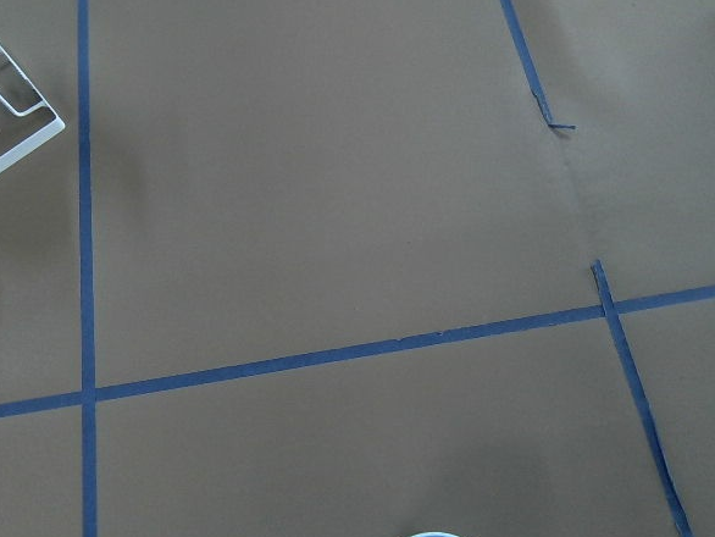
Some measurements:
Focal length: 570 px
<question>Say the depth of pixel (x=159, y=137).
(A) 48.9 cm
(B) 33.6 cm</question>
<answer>(A) 48.9 cm</answer>
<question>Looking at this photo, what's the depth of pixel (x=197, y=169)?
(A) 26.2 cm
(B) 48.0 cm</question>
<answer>(B) 48.0 cm</answer>
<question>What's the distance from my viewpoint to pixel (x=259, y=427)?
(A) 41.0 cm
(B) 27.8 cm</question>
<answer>(A) 41.0 cm</answer>
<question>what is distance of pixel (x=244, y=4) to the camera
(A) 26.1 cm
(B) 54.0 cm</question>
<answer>(B) 54.0 cm</answer>
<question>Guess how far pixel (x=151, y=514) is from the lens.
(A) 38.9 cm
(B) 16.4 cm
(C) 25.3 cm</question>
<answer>(A) 38.9 cm</answer>
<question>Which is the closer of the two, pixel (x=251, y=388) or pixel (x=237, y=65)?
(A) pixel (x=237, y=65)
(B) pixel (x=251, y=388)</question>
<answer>(B) pixel (x=251, y=388)</answer>
